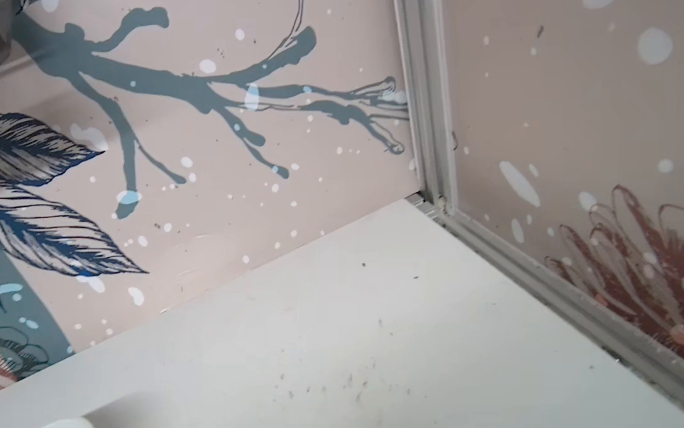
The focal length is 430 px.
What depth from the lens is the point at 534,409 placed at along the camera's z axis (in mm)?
345

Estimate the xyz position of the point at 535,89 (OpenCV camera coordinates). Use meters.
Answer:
(0.181, -0.107, 0.465)

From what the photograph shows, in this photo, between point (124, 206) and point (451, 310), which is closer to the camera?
point (451, 310)

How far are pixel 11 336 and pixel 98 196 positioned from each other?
0.225 meters

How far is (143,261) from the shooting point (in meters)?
0.563

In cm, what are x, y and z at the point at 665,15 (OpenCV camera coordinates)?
(21.0, -11.9, 33.9)

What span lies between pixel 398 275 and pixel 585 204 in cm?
19.0

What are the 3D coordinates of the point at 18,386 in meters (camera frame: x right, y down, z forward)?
(-0.430, 0.212, 0.487)

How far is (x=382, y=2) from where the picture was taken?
60.2 cm

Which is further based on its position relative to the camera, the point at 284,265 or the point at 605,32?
the point at 284,265

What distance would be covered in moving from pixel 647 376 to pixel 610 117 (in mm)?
204

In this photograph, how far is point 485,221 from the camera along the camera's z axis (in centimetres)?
62.6

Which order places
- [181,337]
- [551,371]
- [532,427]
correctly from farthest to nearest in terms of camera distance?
1. [181,337]
2. [551,371]
3. [532,427]

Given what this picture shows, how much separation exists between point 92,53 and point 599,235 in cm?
56.5

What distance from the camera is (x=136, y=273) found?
1.848 ft

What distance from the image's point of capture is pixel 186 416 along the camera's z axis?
399mm

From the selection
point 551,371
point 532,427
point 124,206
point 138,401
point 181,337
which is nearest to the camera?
point 532,427

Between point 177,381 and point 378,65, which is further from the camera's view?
point 378,65

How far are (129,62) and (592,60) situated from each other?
46.5 centimetres

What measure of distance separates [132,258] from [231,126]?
21.7cm

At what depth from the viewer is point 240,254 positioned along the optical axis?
61.5cm

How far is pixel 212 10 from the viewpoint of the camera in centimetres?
52.0

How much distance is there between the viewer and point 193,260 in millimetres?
590
